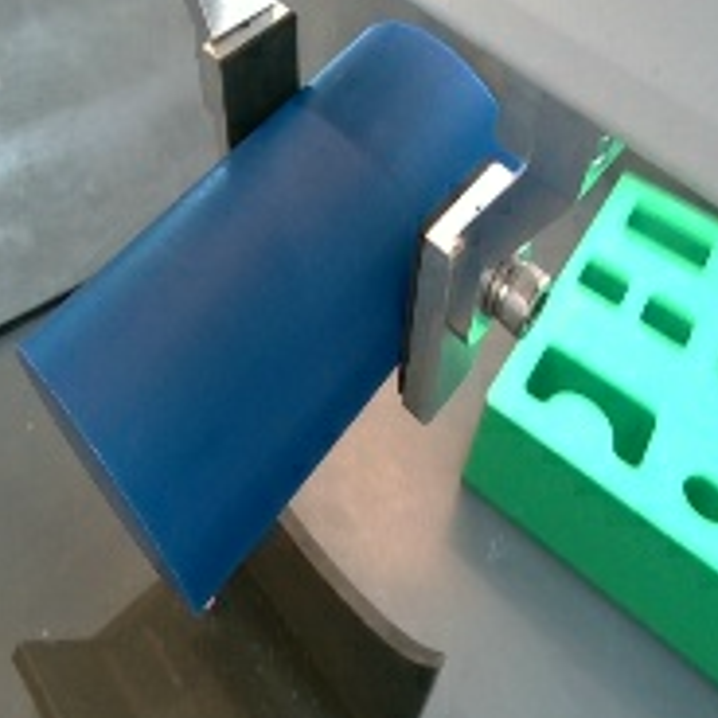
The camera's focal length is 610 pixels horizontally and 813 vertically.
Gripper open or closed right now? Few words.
Closed on a blue part
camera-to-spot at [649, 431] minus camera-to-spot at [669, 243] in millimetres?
-108 mm.
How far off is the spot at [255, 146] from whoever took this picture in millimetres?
137 mm.
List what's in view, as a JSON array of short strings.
["blue cylindrical part", "metal gripper jaws", "green block with cutouts", "dark curved piece", "grey surface"]
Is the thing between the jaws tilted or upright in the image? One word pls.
Tilted
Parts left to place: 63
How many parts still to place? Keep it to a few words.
63 parts left
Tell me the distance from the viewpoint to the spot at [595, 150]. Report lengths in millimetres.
99 mm.
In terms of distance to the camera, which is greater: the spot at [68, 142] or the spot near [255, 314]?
The spot at [68, 142].
